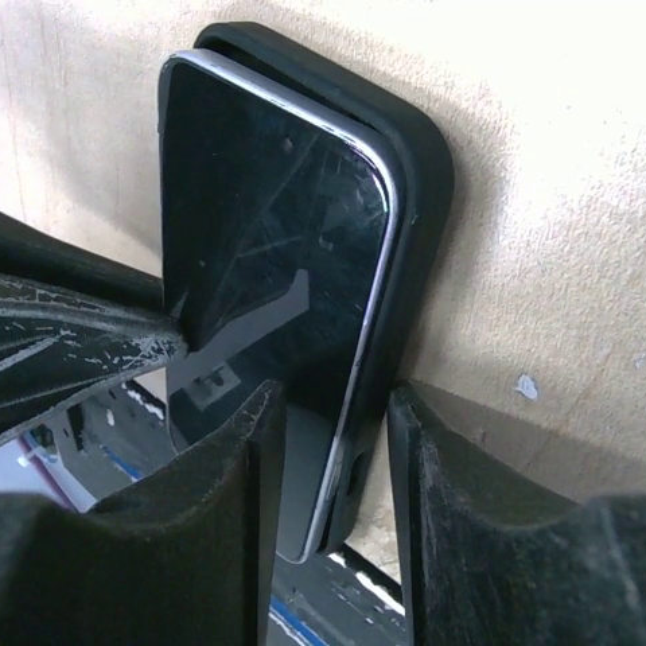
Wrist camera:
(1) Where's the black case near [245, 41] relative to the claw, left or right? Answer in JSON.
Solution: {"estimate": "left"}
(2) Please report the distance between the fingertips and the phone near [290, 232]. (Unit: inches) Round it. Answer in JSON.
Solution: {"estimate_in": 2}
